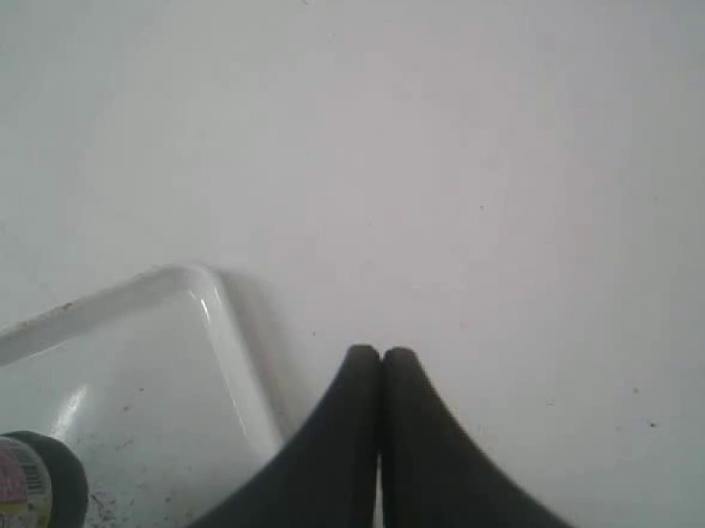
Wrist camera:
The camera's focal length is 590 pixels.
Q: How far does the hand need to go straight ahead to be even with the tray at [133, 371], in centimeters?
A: 19.0
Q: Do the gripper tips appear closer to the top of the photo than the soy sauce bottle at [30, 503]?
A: yes
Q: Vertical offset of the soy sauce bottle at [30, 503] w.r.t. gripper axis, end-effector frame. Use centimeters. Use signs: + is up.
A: -10.3
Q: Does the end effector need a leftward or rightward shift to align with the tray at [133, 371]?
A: left
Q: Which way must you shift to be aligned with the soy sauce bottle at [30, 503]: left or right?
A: left
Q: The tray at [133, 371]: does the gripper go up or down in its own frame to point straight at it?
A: down
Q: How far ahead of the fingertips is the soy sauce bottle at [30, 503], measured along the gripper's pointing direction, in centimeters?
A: 7.9
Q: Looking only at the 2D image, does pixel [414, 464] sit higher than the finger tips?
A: no
